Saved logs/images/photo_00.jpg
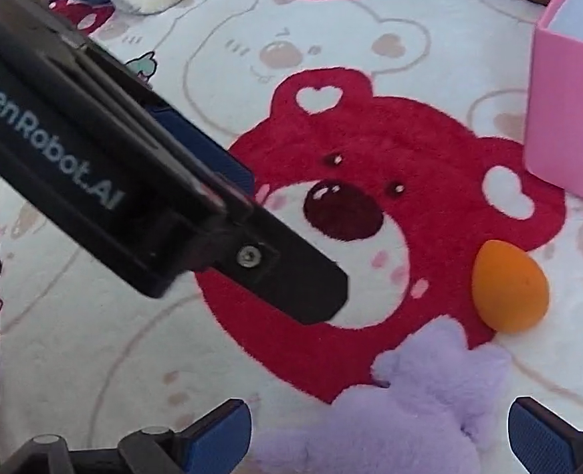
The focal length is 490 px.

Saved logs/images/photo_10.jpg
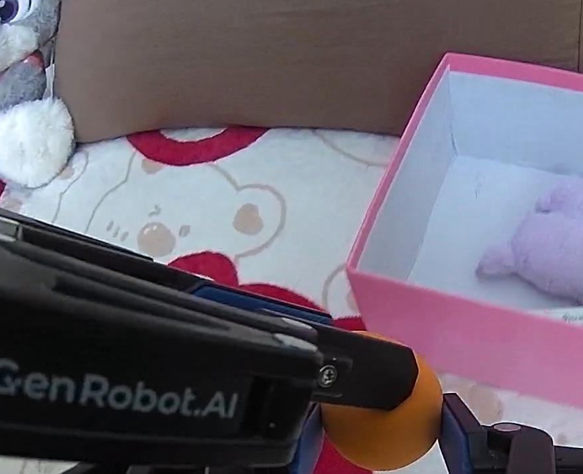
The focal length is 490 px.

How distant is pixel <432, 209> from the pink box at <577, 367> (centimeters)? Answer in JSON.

{"result_cm": 19.5}

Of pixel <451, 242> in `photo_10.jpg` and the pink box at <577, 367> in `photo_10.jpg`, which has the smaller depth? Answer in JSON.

{"result": "pink box at <577, 367> in `photo_10.jpg`"}

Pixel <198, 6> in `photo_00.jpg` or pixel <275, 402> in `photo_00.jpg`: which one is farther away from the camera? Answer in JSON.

{"result": "pixel <198, 6> in `photo_00.jpg`"}

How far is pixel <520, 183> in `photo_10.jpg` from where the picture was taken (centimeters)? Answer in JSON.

{"result_cm": 38.9}

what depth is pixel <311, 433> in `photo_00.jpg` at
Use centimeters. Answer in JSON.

{"result_cm": 21.3}

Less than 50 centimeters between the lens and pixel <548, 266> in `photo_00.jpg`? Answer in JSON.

{"result": true}

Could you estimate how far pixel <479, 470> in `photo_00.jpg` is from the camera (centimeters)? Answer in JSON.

{"result_cm": 18.2}

